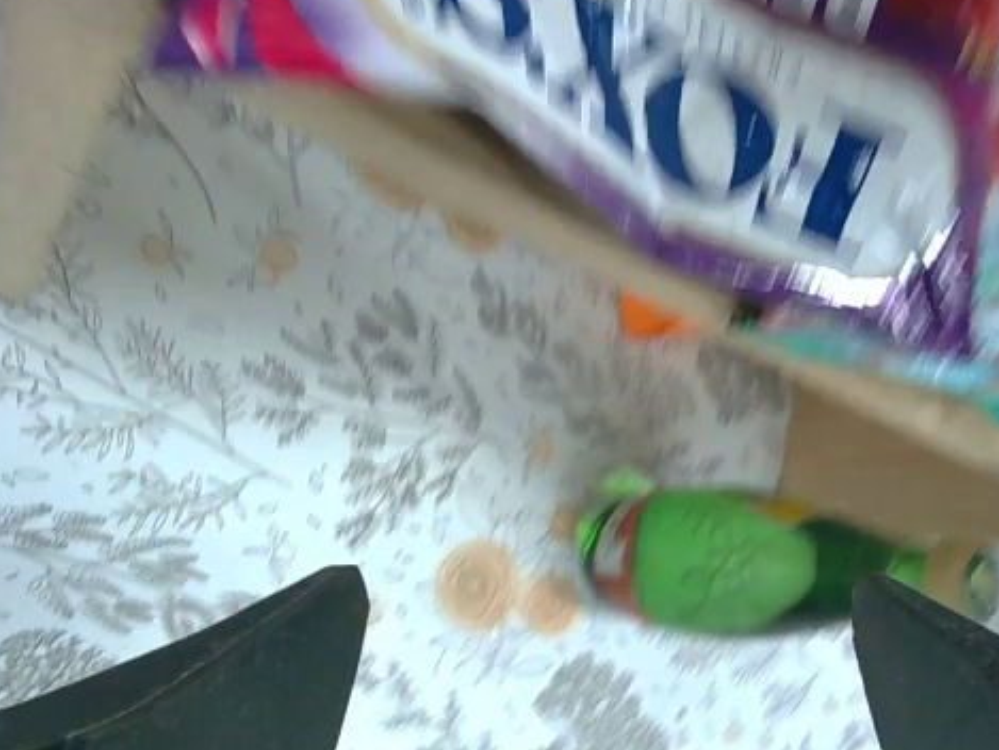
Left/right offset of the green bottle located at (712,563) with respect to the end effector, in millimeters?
40mm to the right
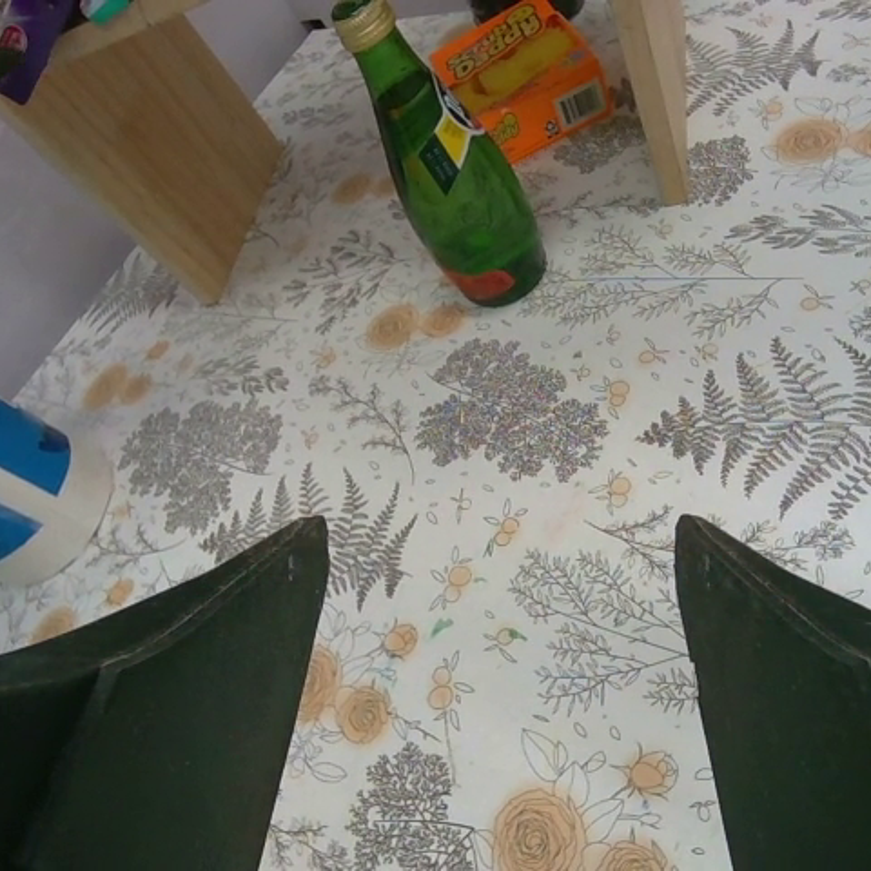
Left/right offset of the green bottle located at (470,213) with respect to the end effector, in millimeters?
19mm to the left
